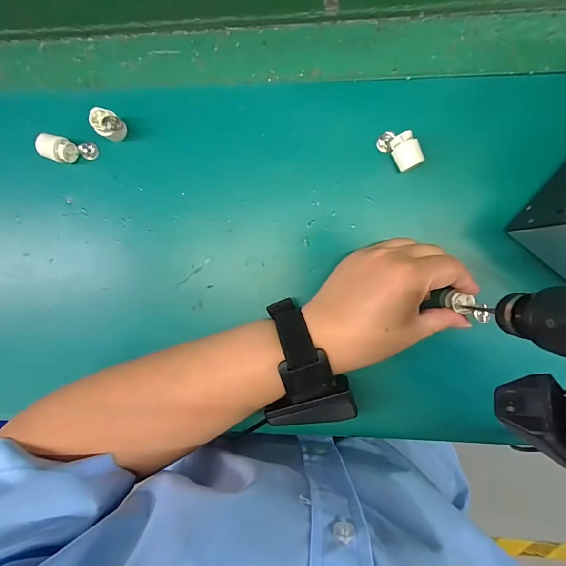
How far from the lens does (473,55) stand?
289 mm

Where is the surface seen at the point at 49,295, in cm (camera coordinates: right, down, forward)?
(-22.1, 1.1, 33.7)

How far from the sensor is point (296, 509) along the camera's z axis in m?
0.19

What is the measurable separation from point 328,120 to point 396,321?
17.8 centimetres

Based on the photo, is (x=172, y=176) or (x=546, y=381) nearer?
(x=546, y=381)

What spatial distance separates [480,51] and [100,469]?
0.42 metres

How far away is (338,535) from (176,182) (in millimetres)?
286

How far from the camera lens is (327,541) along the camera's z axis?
176 mm

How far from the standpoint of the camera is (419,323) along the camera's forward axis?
25.9 centimetres

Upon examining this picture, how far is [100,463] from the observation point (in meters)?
0.23

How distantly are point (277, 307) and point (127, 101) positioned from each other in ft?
0.76

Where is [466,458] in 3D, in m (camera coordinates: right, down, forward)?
(0.244, 0.233, 0.472)

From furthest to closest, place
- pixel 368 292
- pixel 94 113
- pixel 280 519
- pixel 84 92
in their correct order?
pixel 84 92
pixel 94 113
pixel 368 292
pixel 280 519

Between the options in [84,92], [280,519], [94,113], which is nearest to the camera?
[280,519]

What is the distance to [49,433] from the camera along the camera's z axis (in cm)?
24.3

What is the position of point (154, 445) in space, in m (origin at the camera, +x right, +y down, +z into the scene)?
(-0.089, 0.112, 0.247)

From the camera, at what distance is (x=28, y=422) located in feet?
0.82

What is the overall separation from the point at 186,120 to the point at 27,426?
27.0cm

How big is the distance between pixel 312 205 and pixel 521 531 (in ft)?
1.50

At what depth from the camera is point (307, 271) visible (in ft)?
1.02

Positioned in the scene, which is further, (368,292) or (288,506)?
(368,292)

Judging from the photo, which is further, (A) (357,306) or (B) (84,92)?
(B) (84,92)

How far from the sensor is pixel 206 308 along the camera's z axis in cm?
31.9
